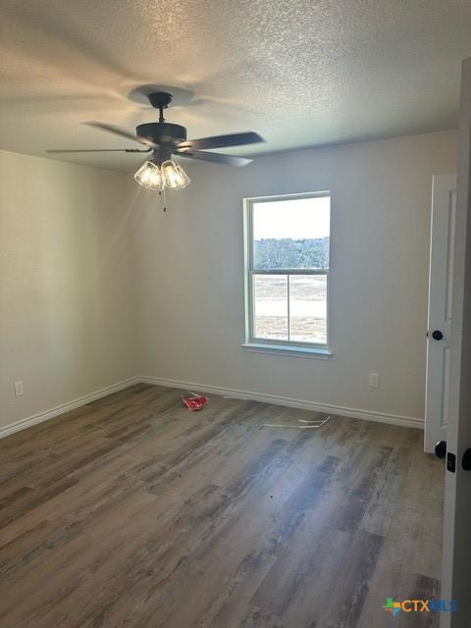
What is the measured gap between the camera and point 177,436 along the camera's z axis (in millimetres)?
3623

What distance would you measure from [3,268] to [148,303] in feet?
5.43

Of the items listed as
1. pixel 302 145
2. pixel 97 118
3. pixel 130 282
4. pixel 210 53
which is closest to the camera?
pixel 210 53

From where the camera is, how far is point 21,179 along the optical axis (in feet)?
12.2

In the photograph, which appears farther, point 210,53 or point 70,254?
point 70,254

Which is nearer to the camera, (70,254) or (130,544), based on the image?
(130,544)

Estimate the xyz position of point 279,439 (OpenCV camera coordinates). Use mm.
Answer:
(363, 1040, 3512)

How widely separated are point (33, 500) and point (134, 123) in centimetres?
258

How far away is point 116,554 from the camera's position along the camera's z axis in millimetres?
2189

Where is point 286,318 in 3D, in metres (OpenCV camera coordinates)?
(0.51, 0.04, 4.26)

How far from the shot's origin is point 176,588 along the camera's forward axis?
1.96 meters

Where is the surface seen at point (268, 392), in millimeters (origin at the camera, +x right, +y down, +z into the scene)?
(339, 814, 4355)

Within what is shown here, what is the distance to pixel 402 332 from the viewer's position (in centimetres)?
363

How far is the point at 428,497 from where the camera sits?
103 inches

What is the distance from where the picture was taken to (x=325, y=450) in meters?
3.28

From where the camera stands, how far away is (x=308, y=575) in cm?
203

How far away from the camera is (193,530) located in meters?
2.38

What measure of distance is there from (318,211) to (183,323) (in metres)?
1.90

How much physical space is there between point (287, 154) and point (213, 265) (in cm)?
132

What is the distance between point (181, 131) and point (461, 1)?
1.39 meters

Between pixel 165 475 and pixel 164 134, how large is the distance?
87.5 inches

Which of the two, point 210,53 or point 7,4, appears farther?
point 210,53

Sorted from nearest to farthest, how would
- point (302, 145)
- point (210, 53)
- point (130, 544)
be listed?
point (210, 53), point (130, 544), point (302, 145)
